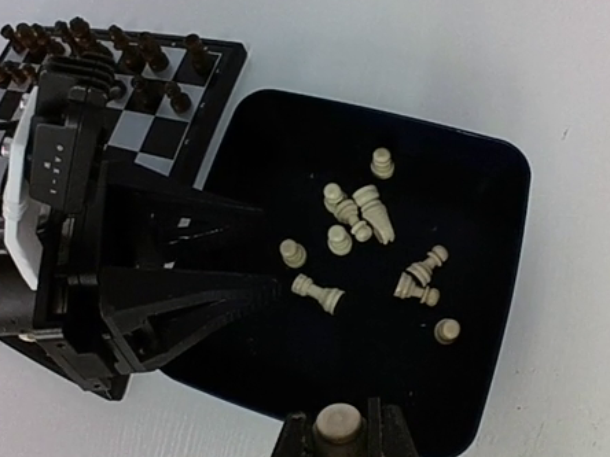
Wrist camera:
Compute the depth difference, point (546, 54) minus point (81, 384).
1. 5 inches 2. 3 inches
=> 1.
Can you tell if point (99, 395) is more than 20 inches away from the camera?
1. No 2. Yes
=> 1.
Could you work out the distance between point (269, 420) and point (546, 54)?
1. 14 inches 2. 28 inches
=> 1.
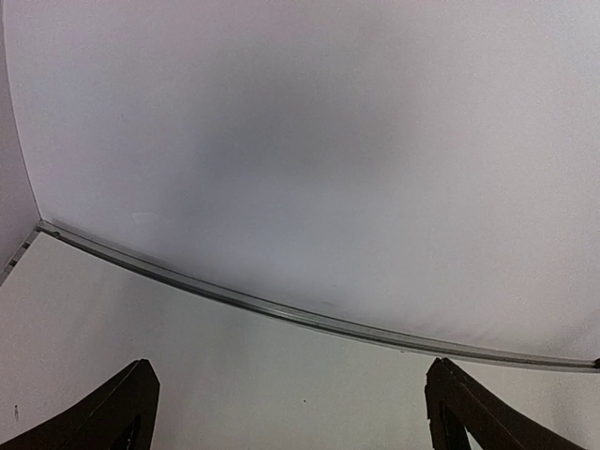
Can you tell if point (281, 68) is more than 14 inches away from the camera?
1. Yes 2. No
=> 2.
Could you work out the distance between point (281, 68) and point (563, 251)?
1. 37 inches 2. 14 inches 3. 23 inches
=> 2.
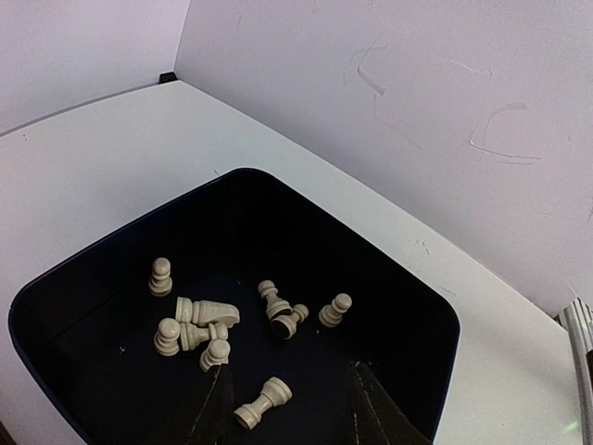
Can you tell if point (257, 65) is more than 20 inches away from the camera?
1. Yes 2. No
=> 2.
Could you work out the distance between point (372, 161) and point (498, 37)?
1. 15 inches 2. 5 inches 3. 3 inches 4. 9 inches
=> 4.
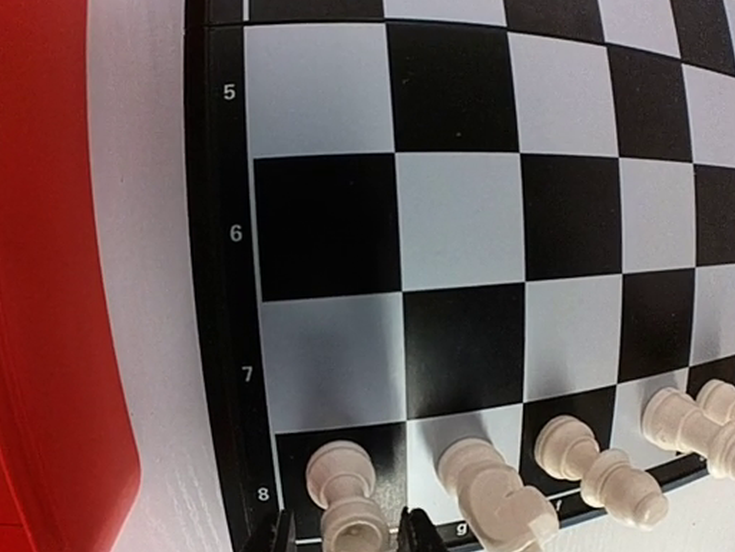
Can you tell if point (315, 435) is more than 8.1 inches away from the camera?
1. Yes 2. No
=> 2.
Could you work out the distance between point (315, 435) and point (439, 40)?
1. 7 inches 2. 4 inches
=> 2.
